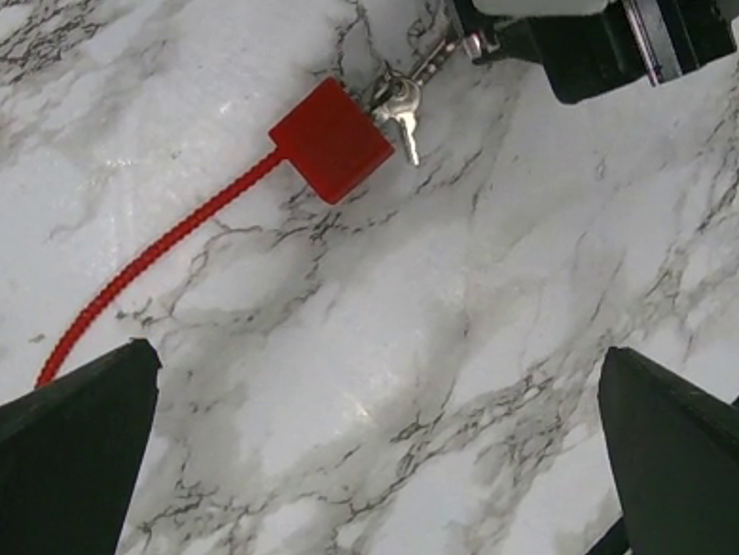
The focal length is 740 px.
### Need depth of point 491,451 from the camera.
I'd estimate 31.2 centimeters.

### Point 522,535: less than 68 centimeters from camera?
yep

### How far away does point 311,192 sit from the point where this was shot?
Looks like 28.3 centimeters.

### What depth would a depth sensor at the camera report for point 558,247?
That's 29.2 centimeters.

